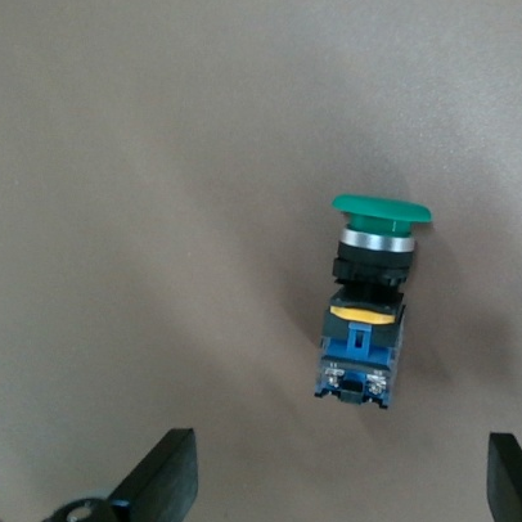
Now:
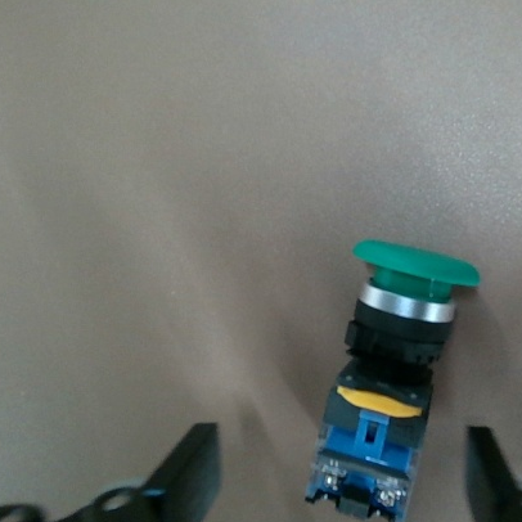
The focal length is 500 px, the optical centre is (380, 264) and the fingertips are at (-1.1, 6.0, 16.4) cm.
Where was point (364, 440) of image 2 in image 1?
[354, 345]
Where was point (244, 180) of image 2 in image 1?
[237, 156]
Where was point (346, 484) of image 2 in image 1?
[344, 380]
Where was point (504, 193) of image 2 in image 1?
[448, 147]
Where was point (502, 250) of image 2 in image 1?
[449, 192]
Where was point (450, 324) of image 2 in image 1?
[412, 253]
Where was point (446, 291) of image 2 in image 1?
[407, 228]
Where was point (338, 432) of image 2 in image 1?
[334, 342]
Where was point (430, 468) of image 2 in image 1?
[408, 368]
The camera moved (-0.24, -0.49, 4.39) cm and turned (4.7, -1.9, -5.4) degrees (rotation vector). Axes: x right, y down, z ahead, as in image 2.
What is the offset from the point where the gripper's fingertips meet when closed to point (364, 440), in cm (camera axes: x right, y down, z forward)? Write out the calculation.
Same point in image 1: (354, 345)
Lens distortion: small
Without the rotation = (354, 345) rotated by (-4.7, 1.9, 5.4) degrees = (361, 385)
Shift in y = 385 - 440 = -55 px
Pixels from centre = 385 - 264 = 121 px
Depth = (focal length × move down - pixels from centre × move ahead) / shift = (500 × (-0.49) - 121 × 4.39) / (-55) = (-245 - 531.19) / (-55) = -776.19 / (-55) = 14.1 cm
Right of the camera = (x - centre x) × depth / focal length = (364 - 380) × 14.1 / 500 = -0.5 cm
Down from the camera = (y - centre y) × depth / focal length = (440 - 264) × 14.1 / 500 = 5.0 cm
Offset = (right, down, depth) - fingertips = (-0.5, 5.0, 14.1) - (-1.1, 6.0, 16.4) = (0.6, -1.0, -2.3) cm
Between the fingers? maybe
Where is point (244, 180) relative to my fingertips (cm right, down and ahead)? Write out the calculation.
Same point in image 1: (237, 156)
Lens distortion: small
Without the rotation = (237, 156) rotated by (-4.7, 1.9, 5.4) degrees = (265, 187)
Shift in x = 265 - 244 = 21 px
Pixels from centre = 265 - 380 = -115 px
Depth = (focal length × move right - pixels from centre × move ahead) / shift = (500 × (-0.24) - (-115) × 4.39) / 21 = (-120 - (-504.85)) / 21 = 384.85 / 21 = 18.3 cm
Right of the camera = (x - centre x) × depth / focal length = (244 - 380) × 18.3 / 500 = -5.0 cm
Down from the camera = (y - centre y) × depth / focal length = (180 - 264) × 18.3 / 500 = -3.1 cm
Offset = (right, down, depth) - fingertips = (-5.0, -3.1, 18.3) - (-1.1, 6.0, 16.4) = (-3.9, -9.1, 1.9) cm
Between the fingers? no
